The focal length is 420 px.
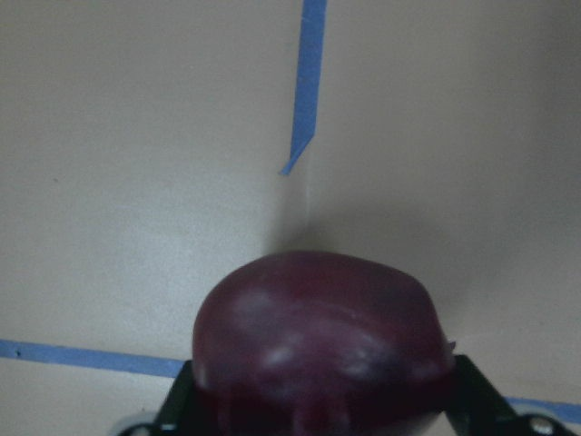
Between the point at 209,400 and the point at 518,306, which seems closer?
the point at 209,400

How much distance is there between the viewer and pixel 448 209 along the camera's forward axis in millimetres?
183

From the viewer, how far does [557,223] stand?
0.590ft

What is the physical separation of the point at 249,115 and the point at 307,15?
1.87 inches

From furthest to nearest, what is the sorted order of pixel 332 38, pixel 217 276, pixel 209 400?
pixel 217 276 > pixel 332 38 > pixel 209 400

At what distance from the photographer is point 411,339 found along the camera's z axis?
13.5 cm

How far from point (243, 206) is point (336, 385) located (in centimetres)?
9.0

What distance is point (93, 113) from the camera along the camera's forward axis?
0.191 m

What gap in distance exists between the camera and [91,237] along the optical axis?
201 mm

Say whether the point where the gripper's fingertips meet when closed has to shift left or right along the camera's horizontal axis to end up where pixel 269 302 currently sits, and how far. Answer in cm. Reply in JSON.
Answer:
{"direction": "left", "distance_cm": 1.9}

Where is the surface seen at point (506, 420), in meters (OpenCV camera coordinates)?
(0.055, 0.052, 0.109)

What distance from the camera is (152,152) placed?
19.2 cm

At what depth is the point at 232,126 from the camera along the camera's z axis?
18.6cm

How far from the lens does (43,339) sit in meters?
0.213

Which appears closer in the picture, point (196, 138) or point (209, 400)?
point (209, 400)

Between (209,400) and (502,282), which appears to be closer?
(209,400)

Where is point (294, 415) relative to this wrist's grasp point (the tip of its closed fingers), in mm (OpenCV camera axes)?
(-11, 4, -28)

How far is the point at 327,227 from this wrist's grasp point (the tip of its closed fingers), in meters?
0.061

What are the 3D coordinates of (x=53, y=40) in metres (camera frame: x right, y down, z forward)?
(-0.107, -0.079, 0.188)

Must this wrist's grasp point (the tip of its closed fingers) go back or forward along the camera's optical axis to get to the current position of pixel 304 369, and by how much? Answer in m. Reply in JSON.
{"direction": "back", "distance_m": 0.028}

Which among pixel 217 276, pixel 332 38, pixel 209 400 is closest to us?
pixel 209 400

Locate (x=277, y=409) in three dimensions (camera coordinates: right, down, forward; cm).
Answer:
(-0.5, 6.0, 13.2)

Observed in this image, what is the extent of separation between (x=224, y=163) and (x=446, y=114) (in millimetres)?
97

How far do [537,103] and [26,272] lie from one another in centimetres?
24.6

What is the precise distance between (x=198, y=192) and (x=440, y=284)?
117 millimetres

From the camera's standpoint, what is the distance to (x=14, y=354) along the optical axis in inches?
8.50

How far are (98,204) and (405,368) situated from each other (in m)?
0.152
